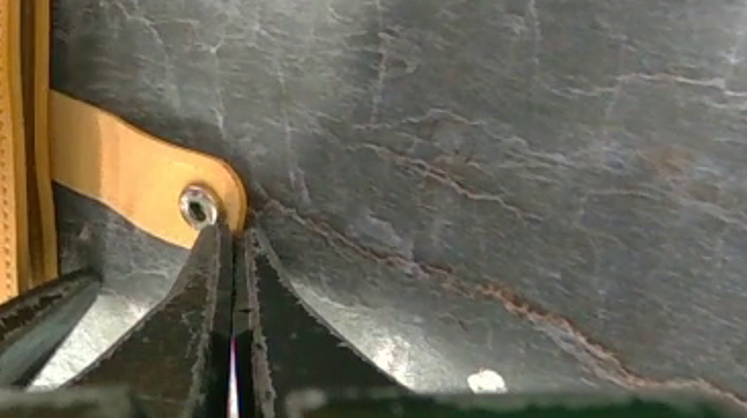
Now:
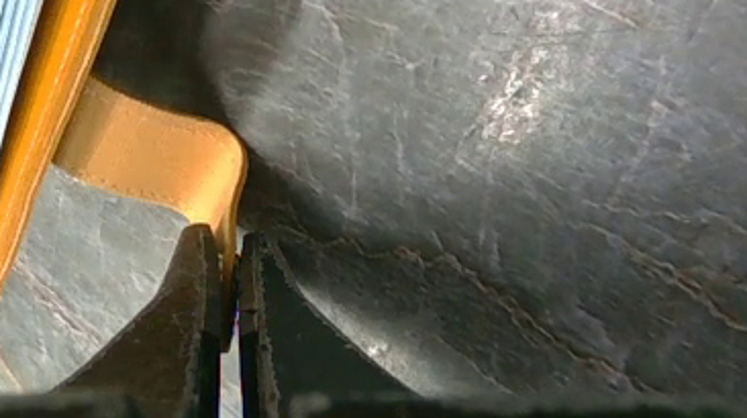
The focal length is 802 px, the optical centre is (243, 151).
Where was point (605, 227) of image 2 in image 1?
[372, 143]
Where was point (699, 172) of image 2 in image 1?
[421, 80]
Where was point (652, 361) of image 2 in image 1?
[429, 245]
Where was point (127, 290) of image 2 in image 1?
hidden
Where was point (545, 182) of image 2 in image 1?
[325, 118]
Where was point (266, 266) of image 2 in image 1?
on the gripper
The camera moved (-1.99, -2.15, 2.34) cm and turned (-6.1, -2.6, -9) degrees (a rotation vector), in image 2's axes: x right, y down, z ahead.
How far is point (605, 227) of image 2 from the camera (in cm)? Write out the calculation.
In image 1: (372, 143)
Lens distortion: small
Without the rotation = (372, 143) rotated by (6.1, 2.6, 9) degrees = (417, 81)
Parallax in x = 417 − 605 = -188 px
Pixels from centre = 417 − 243 = 174 px
Depth = (focal length × move right − pixels from centre × move ahead) ÷ parallax = (802 × (-1.99) − 174 × 2.34) ÷ (-188) = (-1595.98 − 407.16) ÷ (-188) = -2003.14 ÷ (-188) = 10.7 cm
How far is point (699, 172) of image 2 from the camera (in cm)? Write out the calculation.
In image 1: (421, 80)
Lens distortion: small
Without the rotation = (421, 80) rotated by (6.1, 2.6, 9) degrees = (478, 24)
Parallax in x = 478 − 699 = -221 px
Pixels from centre = 478 − 243 = 235 px
Depth = (focal length × move right − pixels from centre × move ahead) ÷ parallax = (802 × (-1.99) − 235 × 2.34) ÷ (-221) = (-1595.98 − 549.9) ÷ (-221) = -2145.88 ÷ (-221) = 9.7 cm
